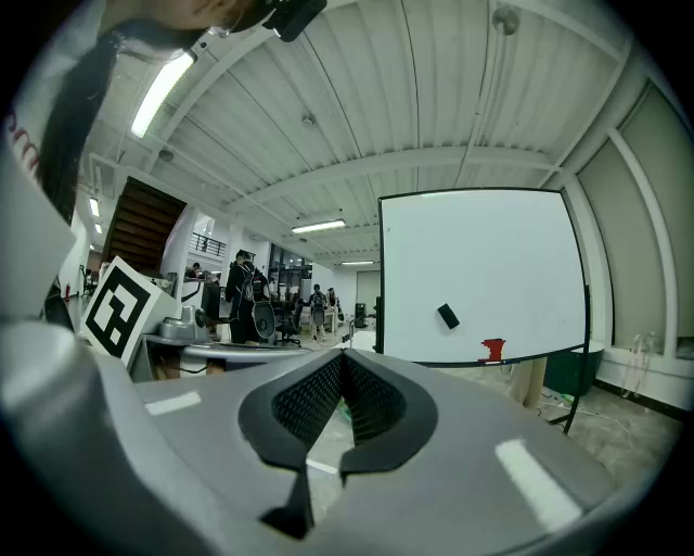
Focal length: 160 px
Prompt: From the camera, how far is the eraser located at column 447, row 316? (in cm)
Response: 61.7 cm

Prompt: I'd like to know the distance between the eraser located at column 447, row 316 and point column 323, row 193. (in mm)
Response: 2574 mm

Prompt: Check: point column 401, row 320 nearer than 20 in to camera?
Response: No

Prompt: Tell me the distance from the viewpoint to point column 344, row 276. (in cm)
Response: 388.1 cm

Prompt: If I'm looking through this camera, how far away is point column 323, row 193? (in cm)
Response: 253.7 cm

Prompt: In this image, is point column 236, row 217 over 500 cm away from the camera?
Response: No

